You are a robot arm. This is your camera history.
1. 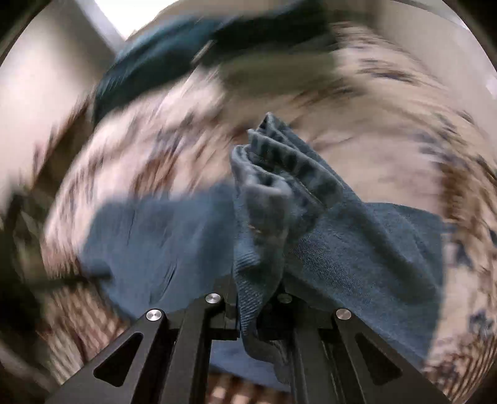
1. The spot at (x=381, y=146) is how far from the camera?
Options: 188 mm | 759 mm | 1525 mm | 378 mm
188 mm
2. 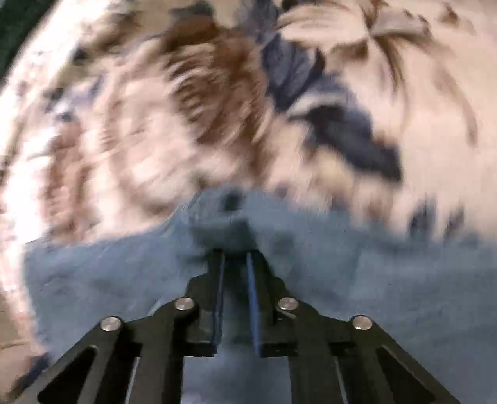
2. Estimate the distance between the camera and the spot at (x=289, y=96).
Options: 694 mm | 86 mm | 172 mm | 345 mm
172 mm
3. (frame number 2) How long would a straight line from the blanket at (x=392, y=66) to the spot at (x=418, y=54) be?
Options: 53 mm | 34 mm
34 mm
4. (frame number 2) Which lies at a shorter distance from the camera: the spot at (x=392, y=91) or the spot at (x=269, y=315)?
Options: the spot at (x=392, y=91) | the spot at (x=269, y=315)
the spot at (x=269, y=315)
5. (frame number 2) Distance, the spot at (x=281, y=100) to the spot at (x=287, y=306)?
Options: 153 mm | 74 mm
153 mm
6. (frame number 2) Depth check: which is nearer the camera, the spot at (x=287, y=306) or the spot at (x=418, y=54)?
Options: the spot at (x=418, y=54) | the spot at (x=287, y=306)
the spot at (x=287, y=306)
